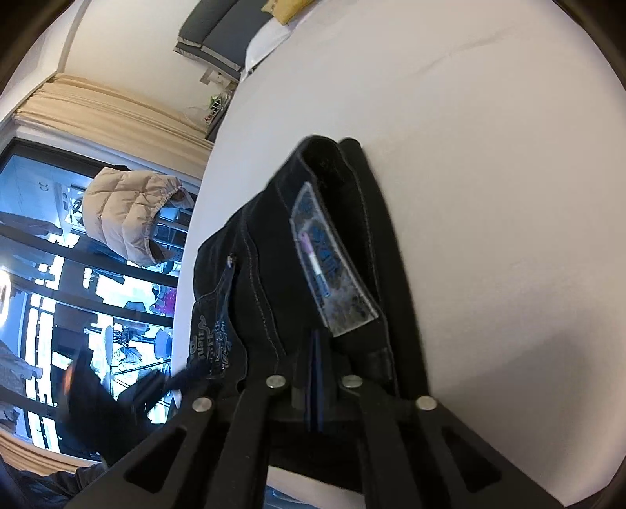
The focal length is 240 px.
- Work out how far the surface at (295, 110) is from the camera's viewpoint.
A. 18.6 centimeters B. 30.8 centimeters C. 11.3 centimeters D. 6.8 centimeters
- B
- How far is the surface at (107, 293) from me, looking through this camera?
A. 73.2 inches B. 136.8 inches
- A
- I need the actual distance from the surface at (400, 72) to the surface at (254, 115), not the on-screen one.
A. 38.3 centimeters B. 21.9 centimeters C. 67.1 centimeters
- A
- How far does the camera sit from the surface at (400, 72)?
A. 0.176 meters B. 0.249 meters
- A
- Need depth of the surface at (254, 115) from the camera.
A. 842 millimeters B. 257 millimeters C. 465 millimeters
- C
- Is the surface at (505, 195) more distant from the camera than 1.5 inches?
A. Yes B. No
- A
